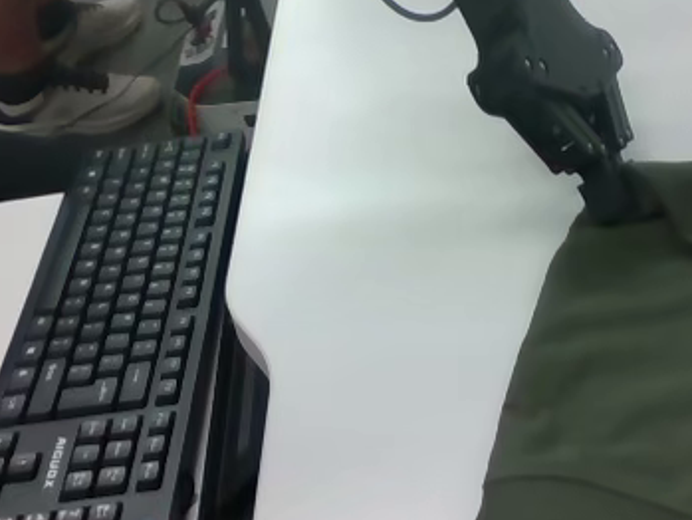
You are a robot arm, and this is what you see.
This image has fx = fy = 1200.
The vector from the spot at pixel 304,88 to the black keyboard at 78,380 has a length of 24.0 centimetres.
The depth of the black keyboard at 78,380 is 71.7 centimetres.
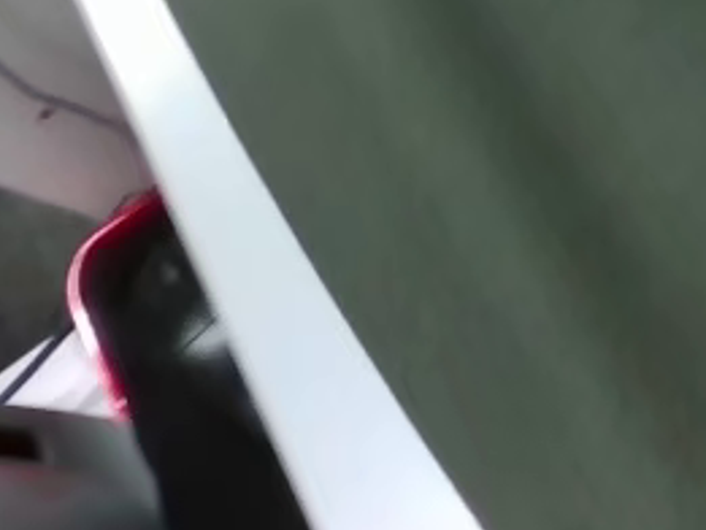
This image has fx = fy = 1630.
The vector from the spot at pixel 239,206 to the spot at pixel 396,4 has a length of 4.3 centimetres.
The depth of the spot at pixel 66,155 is 80.1 centimetres.
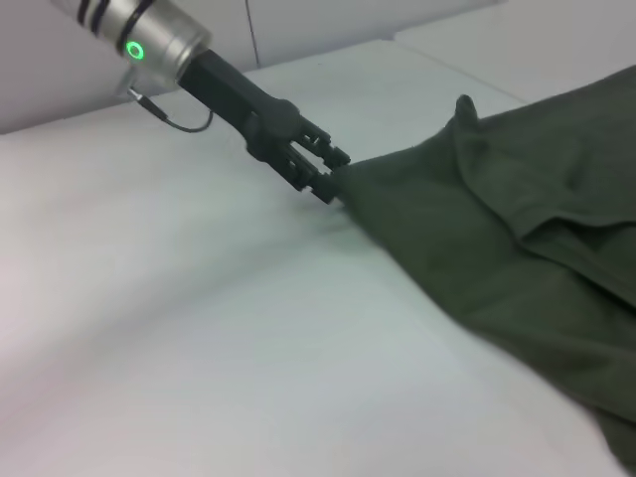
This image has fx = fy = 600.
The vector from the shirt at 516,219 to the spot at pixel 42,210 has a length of 43.7 centimetres.
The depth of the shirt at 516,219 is 43.8 centimetres.
